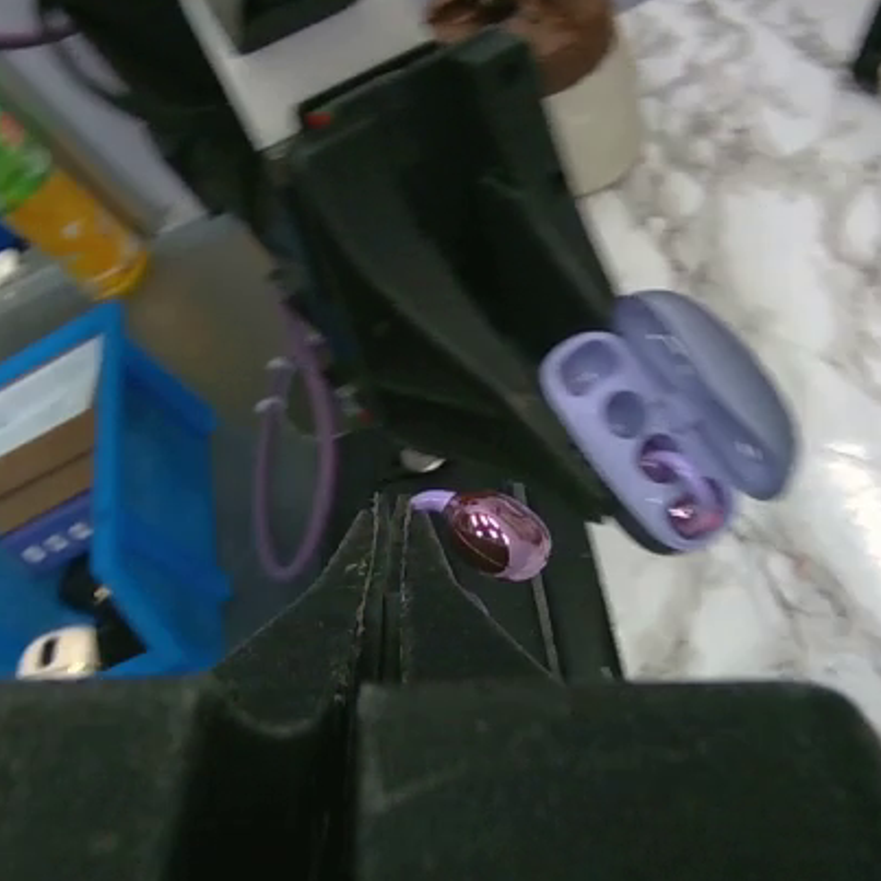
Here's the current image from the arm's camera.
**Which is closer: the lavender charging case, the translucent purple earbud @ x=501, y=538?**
That's the translucent purple earbud.

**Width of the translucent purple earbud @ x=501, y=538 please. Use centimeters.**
I'd estimate 1.3 cm.

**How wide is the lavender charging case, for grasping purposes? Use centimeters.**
I'd say 4.6 cm.

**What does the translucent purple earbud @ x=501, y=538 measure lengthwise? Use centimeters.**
around 1.9 cm

